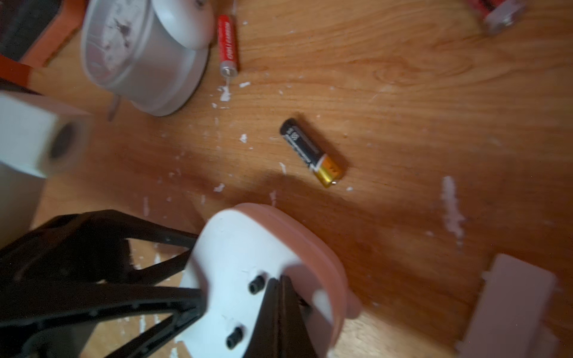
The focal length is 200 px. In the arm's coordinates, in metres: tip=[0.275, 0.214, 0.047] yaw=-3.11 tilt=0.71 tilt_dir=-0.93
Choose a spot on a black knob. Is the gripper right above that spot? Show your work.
Black knob: pixel (257, 283)
Spot straight below the gripper: (309, 263)
Offset right in the picture ≈ -0.012 m
Offset up in the picture ≈ 0.001 m
Picture right, in the arm's axes = (cos(yaw), sin(yaw)) = (cos(-3.11), sin(-3.11)) = (-1.000, -0.032)
Picture up, in the arm's axes = (-sin(yaw), cos(yaw)) = (0.032, -1.000)
Move = offset right * picture right + offset up * picture up = -0.012 * (-1.000, -0.032) + 0.001 * (0.032, -1.000) = (0.012, -0.001) m
Goal = tip + move = (0.275, 0.214) + (0.012, -0.001) = (0.287, 0.213) m
Length of the move = sqrt(0.012^2 + (-0.001)^2) = 0.012 m
Lined up (within 0.02 m)? 0.012 < 0.02, so yes
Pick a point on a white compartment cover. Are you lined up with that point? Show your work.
White compartment cover: pixel (511, 303)
Spot straight below the gripper: (309, 263)
Offset right in the picture ≈ 0.094 m
Offset up in the picture ≈ -0.003 m
Picture right, in the arm's axes = (cos(yaw), sin(yaw)) = (cos(-3.11), sin(-3.11)) = (-1.000, -0.032)
Picture up, in the arm's axes = (-sin(yaw), cos(yaw)) = (0.032, -1.000)
Move = offset right * picture right + offset up * picture up = 0.094 * (-1.000, -0.032) + (-0.003) * (0.032, -1.000) = (-0.094, 0.000) m
Goal = tip + move = (0.275, 0.214) + (-0.094, 0.000) = (0.181, 0.214) m
Length of the move = sqrt((-0.094)^2 + 0.000^2) = 0.094 m
Lined up (within 0.02 m)? 0.094 >= 0.02, so no
